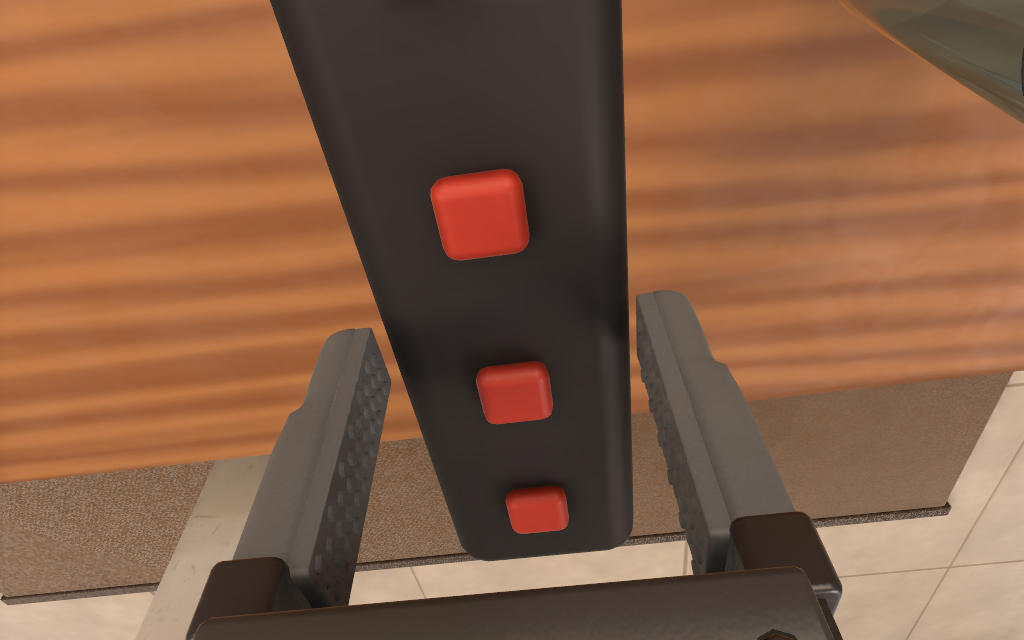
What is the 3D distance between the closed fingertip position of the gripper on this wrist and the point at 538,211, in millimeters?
32

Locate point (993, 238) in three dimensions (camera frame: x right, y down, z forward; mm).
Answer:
(228, -39, 284)

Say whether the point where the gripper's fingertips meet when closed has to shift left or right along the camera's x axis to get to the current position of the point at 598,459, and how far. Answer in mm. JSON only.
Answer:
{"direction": "right", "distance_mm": 23}

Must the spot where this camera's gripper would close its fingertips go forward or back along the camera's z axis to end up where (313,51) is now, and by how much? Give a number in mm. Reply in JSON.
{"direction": "back", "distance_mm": 38}

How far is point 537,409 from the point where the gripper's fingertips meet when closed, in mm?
17

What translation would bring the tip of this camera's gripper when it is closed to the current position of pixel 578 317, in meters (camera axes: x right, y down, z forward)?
(0.015, -0.005, -0.005)

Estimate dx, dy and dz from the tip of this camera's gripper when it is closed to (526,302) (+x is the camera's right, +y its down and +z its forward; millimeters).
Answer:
(4, -8, -8)

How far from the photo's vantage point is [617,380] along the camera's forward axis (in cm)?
13.9

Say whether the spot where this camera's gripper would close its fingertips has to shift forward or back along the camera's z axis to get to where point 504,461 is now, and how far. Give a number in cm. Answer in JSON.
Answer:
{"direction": "forward", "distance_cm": 2.4}

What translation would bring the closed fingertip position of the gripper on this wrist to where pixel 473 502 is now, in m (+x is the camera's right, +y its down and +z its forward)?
(-0.010, 0.046, 0.034)

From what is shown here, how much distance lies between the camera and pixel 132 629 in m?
1.470

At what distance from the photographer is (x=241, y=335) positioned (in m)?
0.311

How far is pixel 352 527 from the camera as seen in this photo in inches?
4.04

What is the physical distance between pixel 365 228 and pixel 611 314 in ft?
0.173

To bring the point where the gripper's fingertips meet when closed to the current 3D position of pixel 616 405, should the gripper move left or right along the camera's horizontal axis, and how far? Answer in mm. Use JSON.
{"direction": "right", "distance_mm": 26}

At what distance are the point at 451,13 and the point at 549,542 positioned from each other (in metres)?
0.144

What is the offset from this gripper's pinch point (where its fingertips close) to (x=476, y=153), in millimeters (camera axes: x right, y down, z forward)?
(-5, -33, -28)

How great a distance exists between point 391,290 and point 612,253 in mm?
45

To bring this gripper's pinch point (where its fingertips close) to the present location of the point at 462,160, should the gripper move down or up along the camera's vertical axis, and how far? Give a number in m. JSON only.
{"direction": "up", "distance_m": 0.032}

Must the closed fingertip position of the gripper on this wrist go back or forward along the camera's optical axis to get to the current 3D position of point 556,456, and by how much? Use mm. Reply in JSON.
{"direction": "forward", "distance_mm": 23}
